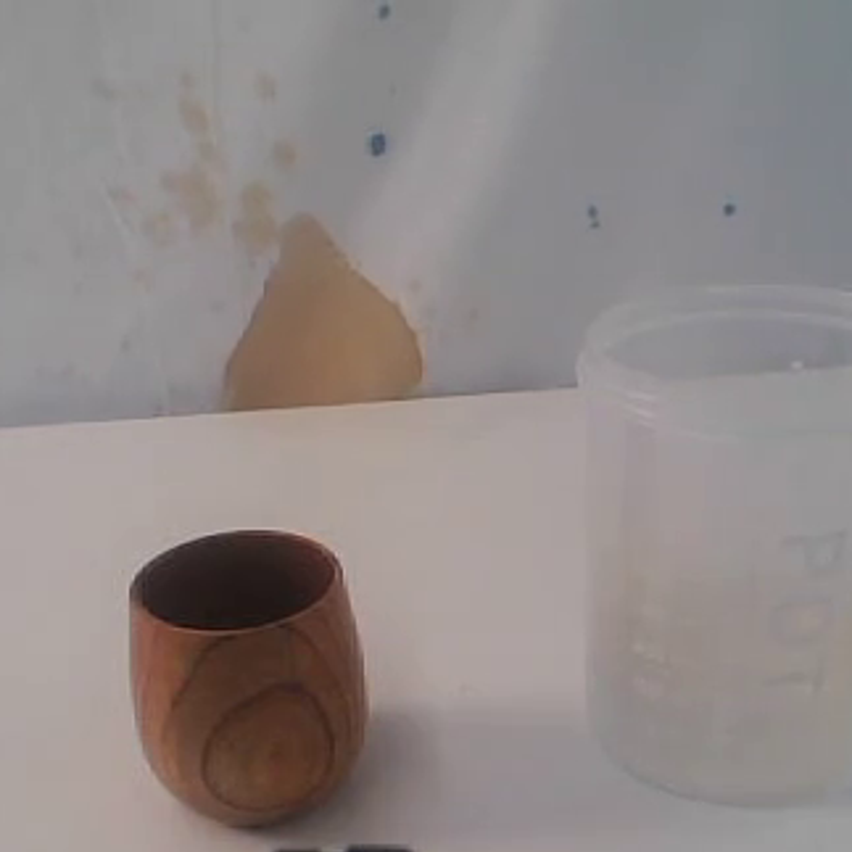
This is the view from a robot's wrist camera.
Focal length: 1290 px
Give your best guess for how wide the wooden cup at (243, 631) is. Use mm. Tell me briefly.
The wooden cup at (243, 631): about 68 millimetres.
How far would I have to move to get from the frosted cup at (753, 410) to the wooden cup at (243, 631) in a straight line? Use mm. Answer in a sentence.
My estimate is 151 millimetres.
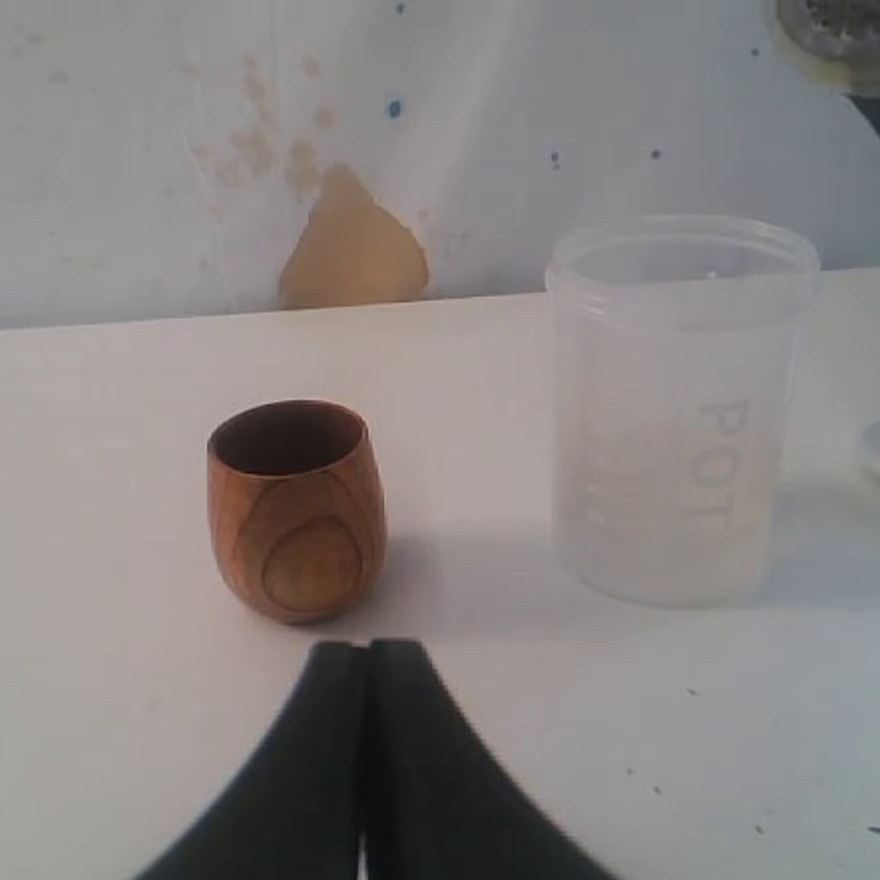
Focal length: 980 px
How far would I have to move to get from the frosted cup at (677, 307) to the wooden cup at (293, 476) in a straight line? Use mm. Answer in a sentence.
My estimate is 152 millimetres.
